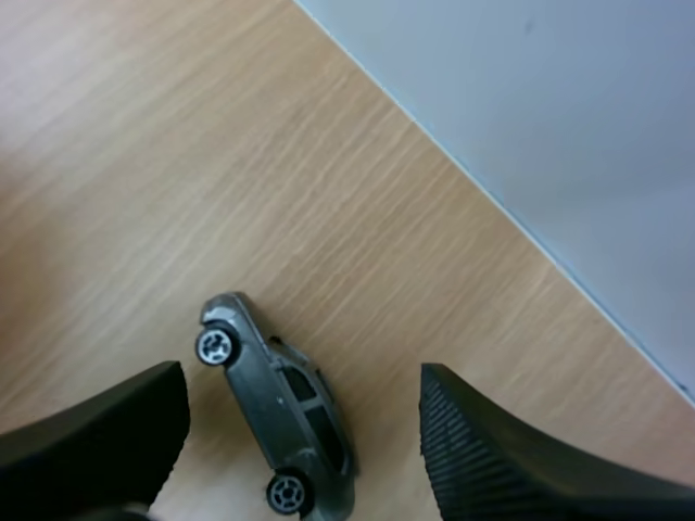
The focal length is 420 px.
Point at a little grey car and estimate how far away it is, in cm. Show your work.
Pixel: (278, 418)
Edge pixels: (248, 423), (327, 385)
Size in pixels = √((327 − 248)² + (423 − 385)²) = 88 px
Physical size ≈ 2.3 cm
Distance = focal length × physical size ÷ size in pixels = 420 × 2.3 ÷ 88 = 11.0 cm
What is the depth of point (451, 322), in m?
0.13
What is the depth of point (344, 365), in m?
0.13
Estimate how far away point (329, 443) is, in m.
0.12
